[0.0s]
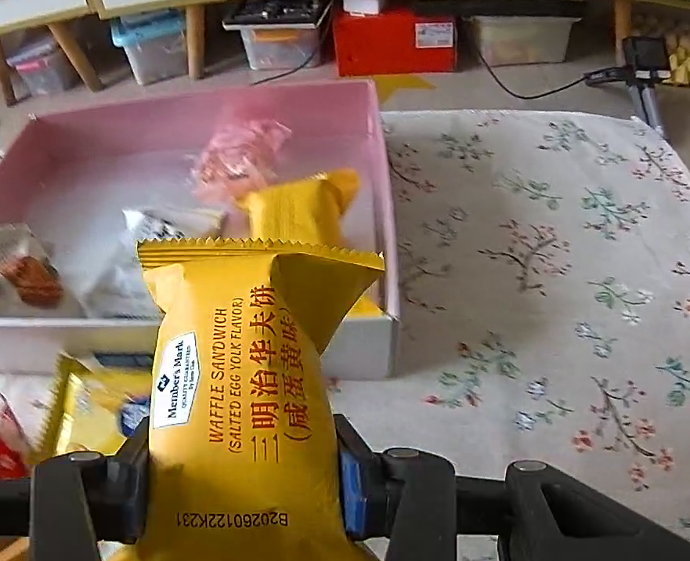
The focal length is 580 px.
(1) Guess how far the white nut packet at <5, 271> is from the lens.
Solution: 25.7 centimetres
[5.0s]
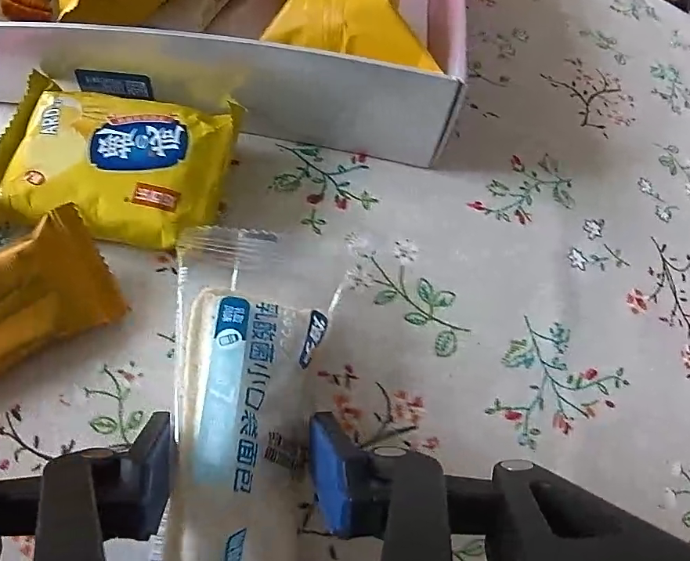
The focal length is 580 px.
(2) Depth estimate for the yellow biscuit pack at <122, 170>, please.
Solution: 17.2 centimetres
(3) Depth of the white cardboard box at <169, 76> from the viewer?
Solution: 19.0 centimetres
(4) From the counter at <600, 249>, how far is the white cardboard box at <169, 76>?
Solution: 17.2 centimetres
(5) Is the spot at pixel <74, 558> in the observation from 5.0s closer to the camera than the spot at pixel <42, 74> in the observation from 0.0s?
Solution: yes
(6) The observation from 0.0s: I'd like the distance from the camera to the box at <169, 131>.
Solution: 37.9 centimetres
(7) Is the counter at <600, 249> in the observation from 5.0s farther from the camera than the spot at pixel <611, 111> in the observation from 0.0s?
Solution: no
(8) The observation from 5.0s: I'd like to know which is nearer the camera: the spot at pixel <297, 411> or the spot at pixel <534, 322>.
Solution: the spot at pixel <297, 411>
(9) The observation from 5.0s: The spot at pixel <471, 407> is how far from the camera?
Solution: 17.4 centimetres
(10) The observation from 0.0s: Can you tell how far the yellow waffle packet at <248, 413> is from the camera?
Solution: 10.8 centimetres
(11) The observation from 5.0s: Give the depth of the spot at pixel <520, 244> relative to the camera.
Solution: 20.7 centimetres
